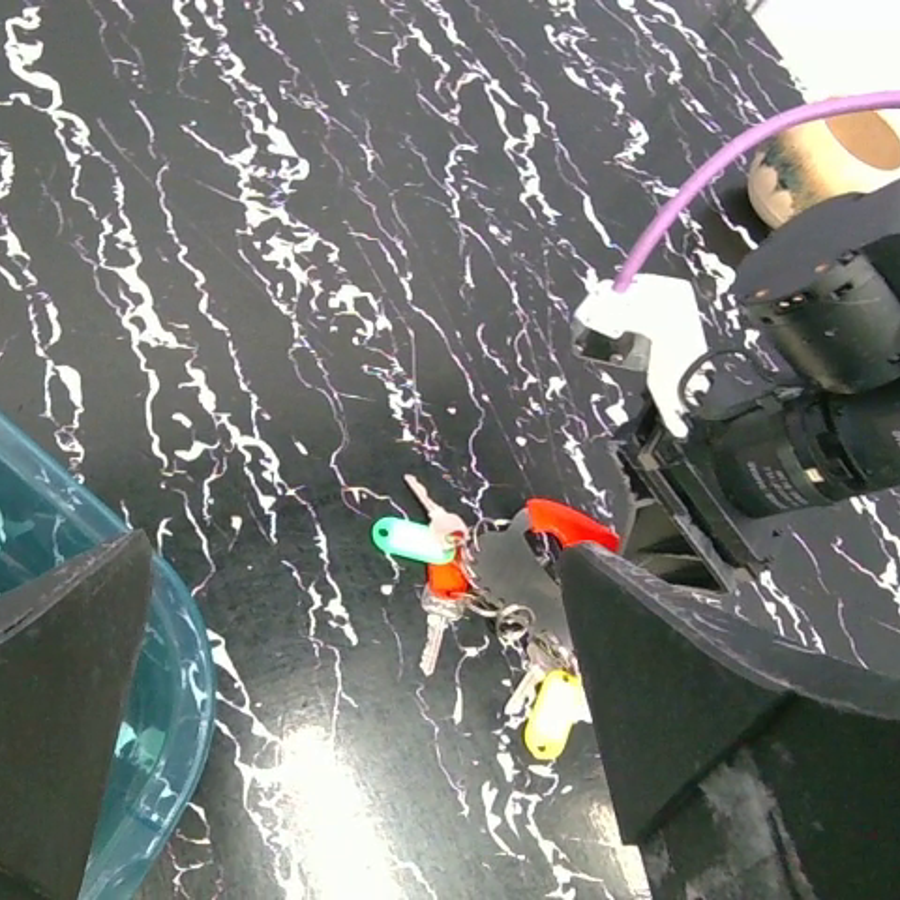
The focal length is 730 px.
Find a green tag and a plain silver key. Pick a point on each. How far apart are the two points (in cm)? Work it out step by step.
Green tag: pixel (407, 539), depth ≈ 41.6 cm
Plain silver key: pixel (445, 610), depth ≈ 41.0 cm
Difference across the image ≈ 4.4 cm
Depth difference = 41.6 − 41.0 = 0.6 cm
Total distance = √(difference across the image² + depth difference²) = √(4.4² + 0.6²) = 4.4 cm
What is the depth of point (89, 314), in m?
0.428
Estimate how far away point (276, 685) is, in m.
0.371
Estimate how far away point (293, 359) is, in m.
0.452
